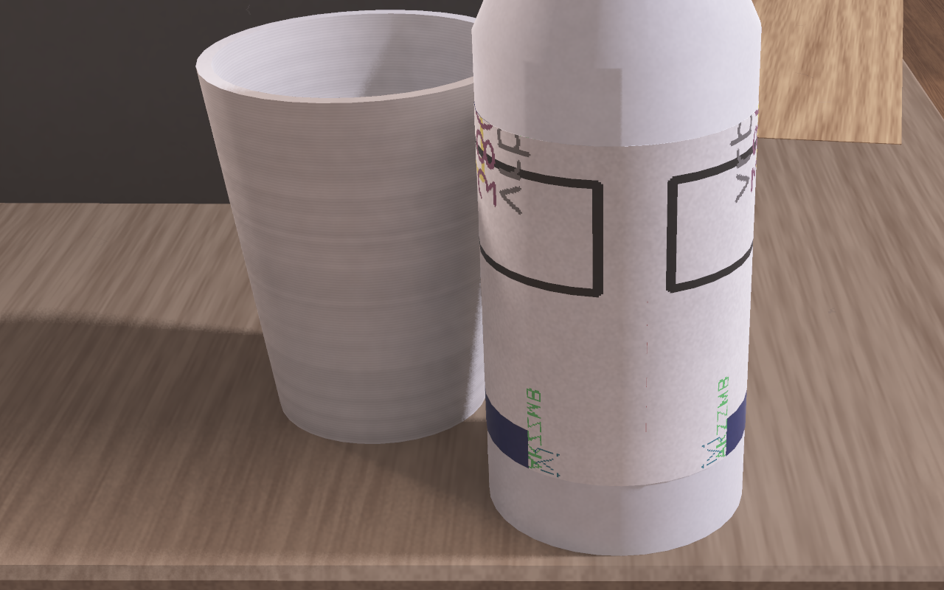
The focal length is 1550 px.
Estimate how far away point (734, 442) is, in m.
0.29
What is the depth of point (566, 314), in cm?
26.6
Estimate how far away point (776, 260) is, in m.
0.40
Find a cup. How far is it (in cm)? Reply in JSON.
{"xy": [358, 214], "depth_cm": 29.5}
